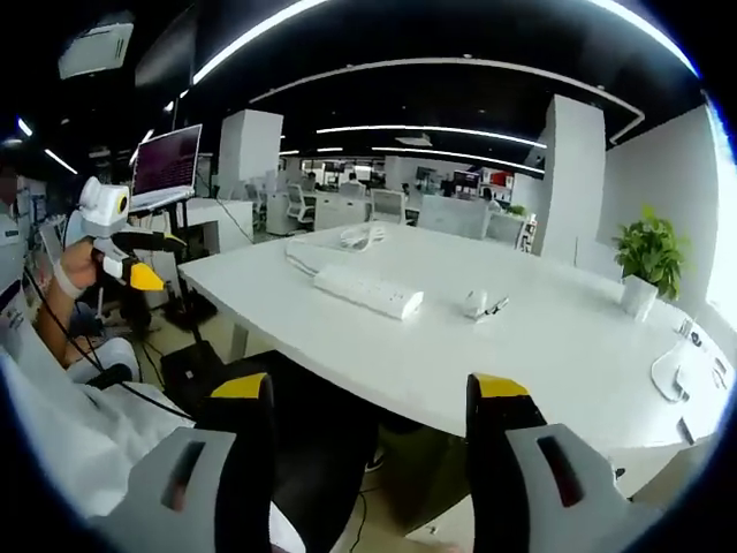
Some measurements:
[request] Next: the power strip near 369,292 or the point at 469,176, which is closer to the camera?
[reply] The power strip near 369,292
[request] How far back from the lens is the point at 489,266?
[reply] Roughly 0.747 metres
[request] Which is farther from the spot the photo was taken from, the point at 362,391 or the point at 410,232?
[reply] The point at 410,232
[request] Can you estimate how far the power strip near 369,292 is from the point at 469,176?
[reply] Roughly 4.419 metres
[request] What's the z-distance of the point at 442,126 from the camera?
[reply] Roughly 3.852 metres
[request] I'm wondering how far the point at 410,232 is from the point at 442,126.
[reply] Roughly 3.993 metres
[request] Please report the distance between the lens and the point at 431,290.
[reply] Roughly 0.517 metres
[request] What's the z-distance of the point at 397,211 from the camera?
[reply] Roughly 2.567 metres
